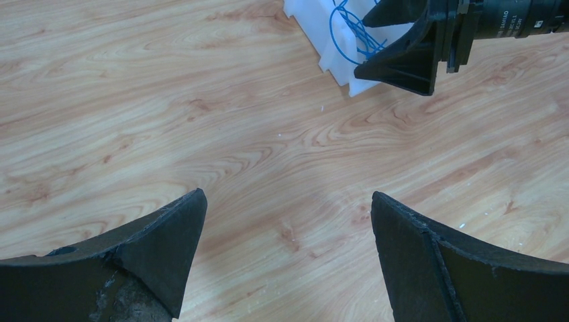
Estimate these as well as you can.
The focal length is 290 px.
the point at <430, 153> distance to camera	36.5 cm.
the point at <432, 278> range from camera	8.6 cm.
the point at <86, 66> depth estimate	32.6 cm.
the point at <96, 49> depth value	33.3 cm.
